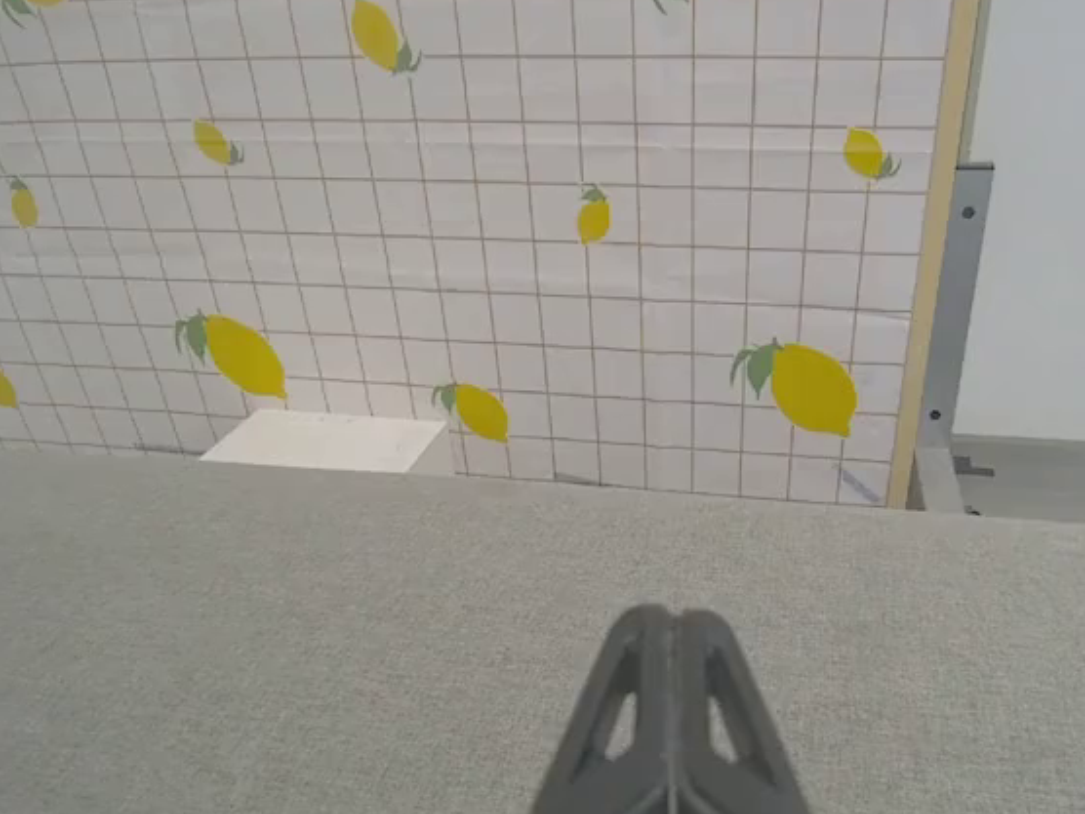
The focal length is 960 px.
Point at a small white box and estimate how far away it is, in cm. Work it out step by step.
Position in the image: (285, 438)
Endpoints: (228, 434), (445, 448)
Apparent size = √((445 − 228)² + (448 − 434)²) = 217 px
True size ≈ 23.5 cm
Depth = focal length × true size / apparent size = 960 × 23.5 / 217 = 104.0 cm
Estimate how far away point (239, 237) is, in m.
0.941
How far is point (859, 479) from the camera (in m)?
0.949
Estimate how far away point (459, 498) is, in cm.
44.4
